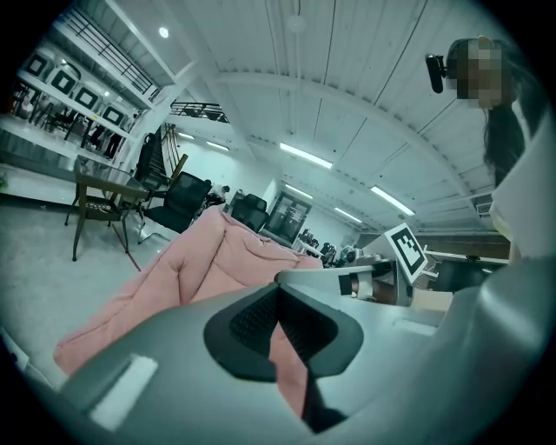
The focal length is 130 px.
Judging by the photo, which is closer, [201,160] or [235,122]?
[235,122]

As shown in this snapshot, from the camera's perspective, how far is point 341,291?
0.118m

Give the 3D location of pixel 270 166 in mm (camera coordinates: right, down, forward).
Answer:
(-282, -1996, 4555)

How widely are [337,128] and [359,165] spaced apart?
1.075 metres

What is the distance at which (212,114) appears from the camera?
390.1 cm

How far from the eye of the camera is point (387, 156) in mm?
1868

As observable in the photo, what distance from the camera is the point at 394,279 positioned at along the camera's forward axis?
0.104 meters

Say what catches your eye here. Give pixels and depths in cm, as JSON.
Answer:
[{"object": "pink seat", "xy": [201, 260], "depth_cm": 45.0}]

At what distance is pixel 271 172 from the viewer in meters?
4.539

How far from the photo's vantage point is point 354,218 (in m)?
4.744

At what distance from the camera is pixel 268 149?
140.27 inches

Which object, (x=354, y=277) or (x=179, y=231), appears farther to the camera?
(x=179, y=231)

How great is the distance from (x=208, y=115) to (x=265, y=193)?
12.910 ft

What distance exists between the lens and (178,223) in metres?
1.259

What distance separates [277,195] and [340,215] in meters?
2.596

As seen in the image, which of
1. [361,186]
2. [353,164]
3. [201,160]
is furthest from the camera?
[201,160]

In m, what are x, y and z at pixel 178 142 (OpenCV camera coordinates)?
(-4.289, -3.409, 4.323)

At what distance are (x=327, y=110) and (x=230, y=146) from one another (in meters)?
3.937
